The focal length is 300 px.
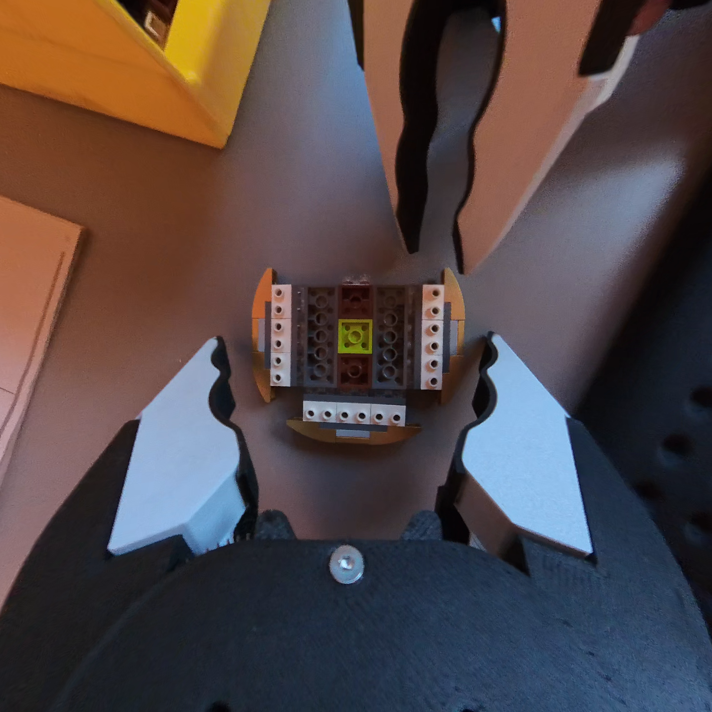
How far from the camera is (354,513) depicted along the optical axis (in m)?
0.151

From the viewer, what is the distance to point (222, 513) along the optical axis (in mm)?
67

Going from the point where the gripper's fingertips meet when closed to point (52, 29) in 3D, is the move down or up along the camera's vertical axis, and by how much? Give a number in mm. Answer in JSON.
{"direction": "up", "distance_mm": 91}

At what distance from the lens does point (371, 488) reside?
151 millimetres

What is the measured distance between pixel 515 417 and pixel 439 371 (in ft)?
0.176

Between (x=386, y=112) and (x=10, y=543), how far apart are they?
28.2 centimetres

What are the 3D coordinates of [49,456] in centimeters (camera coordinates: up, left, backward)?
(-5.5, 16.7, -16.2)

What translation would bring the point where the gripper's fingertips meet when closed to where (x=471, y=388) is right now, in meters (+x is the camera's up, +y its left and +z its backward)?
(-0.030, -0.058, 0.006)

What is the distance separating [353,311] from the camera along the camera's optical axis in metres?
0.139

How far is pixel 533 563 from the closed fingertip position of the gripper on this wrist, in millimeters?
116

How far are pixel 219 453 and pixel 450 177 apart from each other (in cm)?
15.5

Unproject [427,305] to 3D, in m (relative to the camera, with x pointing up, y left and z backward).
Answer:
(0.023, -0.032, -0.135)

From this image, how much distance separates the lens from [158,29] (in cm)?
14.9

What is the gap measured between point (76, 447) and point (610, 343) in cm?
27.8

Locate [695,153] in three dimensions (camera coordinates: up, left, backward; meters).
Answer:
(0.094, -0.157, -0.138)

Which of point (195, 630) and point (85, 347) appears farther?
point (85, 347)

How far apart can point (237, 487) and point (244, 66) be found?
16.0cm

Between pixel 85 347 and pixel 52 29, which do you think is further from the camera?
pixel 85 347

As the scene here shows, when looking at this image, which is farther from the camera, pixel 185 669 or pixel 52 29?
pixel 52 29

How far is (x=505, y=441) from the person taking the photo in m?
0.077

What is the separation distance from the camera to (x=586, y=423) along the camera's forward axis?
0.134 m

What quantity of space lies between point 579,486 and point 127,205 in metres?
0.222

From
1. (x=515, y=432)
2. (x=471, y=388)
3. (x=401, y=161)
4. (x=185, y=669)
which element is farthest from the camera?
(x=471, y=388)

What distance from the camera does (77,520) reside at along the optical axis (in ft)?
0.198

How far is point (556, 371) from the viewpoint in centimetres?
14.4

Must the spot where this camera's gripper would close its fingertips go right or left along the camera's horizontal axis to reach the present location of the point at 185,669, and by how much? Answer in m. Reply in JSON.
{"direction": "left", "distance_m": 0.022}

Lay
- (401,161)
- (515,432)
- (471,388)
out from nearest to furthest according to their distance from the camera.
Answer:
(515,432), (401,161), (471,388)
